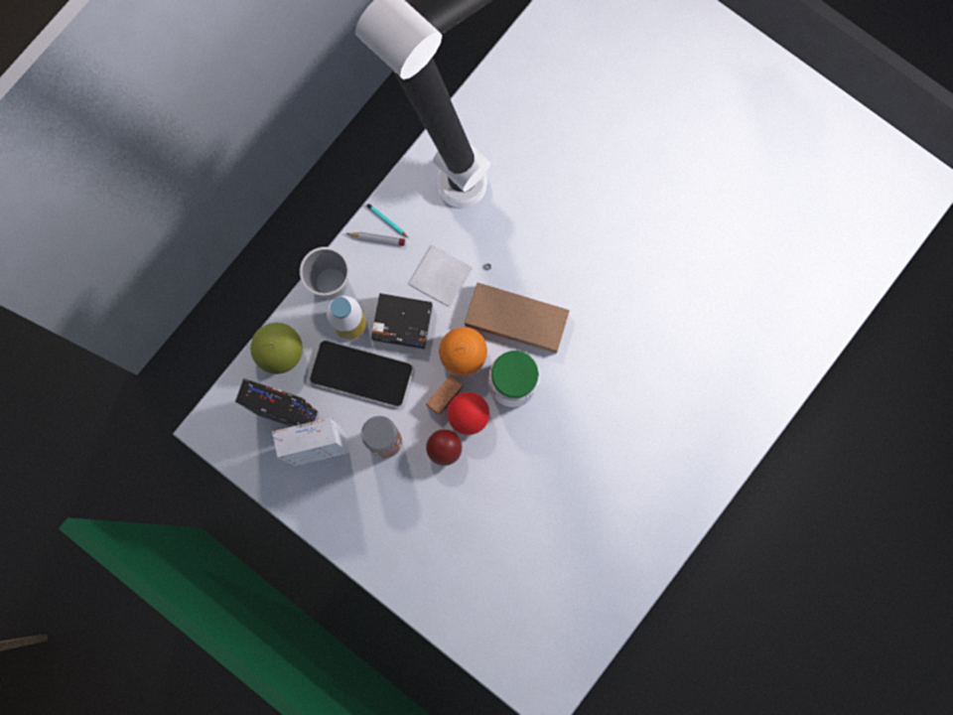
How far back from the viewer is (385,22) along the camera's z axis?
3.881 feet

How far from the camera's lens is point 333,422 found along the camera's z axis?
5.537 ft

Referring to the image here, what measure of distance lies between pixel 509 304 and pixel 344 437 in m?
0.332

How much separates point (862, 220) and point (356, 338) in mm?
840

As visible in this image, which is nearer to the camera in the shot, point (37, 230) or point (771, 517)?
point (37, 230)

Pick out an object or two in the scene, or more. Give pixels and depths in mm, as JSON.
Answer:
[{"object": "can", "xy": [381, 437], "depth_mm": 1713}, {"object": "phone", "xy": [361, 373], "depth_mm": 1855}]

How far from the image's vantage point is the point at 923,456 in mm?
2577

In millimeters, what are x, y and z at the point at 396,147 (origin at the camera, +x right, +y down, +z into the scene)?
(-183, -482, 2688)

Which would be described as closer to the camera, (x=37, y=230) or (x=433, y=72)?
(x=433, y=72)

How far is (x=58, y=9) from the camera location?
8.991 ft

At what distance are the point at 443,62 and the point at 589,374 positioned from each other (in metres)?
1.145

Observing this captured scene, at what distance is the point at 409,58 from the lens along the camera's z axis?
118.7 cm

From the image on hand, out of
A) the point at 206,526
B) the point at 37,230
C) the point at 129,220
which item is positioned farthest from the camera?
the point at 206,526

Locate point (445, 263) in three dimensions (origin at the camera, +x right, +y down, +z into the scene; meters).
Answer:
(-0.050, -0.151, 1.890)

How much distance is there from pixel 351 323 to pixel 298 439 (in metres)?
0.204

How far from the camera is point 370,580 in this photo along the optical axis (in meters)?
1.811

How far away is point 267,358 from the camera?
179.7 centimetres

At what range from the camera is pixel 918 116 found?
1.856 m
